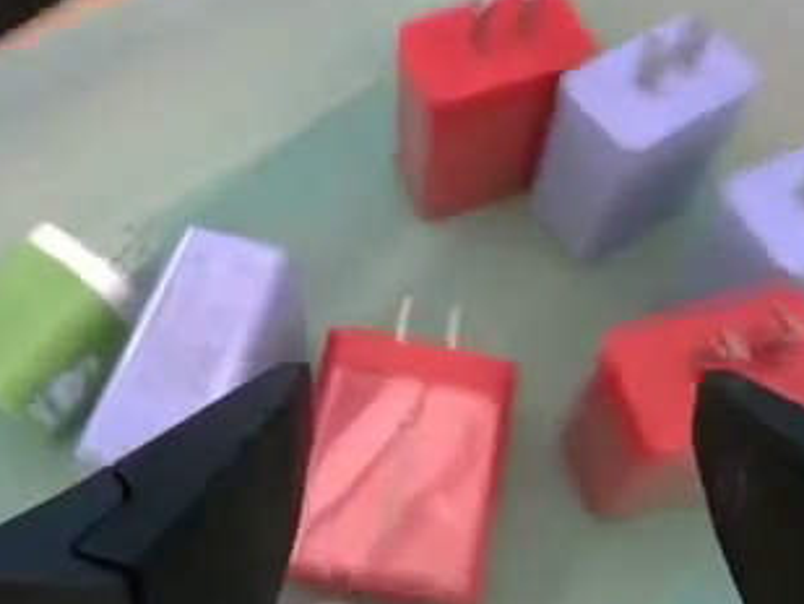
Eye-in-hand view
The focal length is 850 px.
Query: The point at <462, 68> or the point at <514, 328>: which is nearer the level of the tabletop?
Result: It's the point at <514, 328>.
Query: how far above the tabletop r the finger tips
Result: The tips are 10.7 centimetres up.
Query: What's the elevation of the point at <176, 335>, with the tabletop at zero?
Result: It's 4.8 centimetres up.
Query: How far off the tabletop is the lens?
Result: The camera is at 21.1 centimetres.
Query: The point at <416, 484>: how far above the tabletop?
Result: Its height is 3.0 centimetres.
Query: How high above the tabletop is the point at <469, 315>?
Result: It's 0.0 centimetres up.
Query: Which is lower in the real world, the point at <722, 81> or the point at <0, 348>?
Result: It's the point at <0, 348>.
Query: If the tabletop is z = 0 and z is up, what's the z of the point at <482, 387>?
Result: It's 3.1 centimetres up.
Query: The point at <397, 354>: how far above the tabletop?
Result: Its height is 3.0 centimetres.
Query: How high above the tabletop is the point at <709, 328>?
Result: It's 5.8 centimetres up.
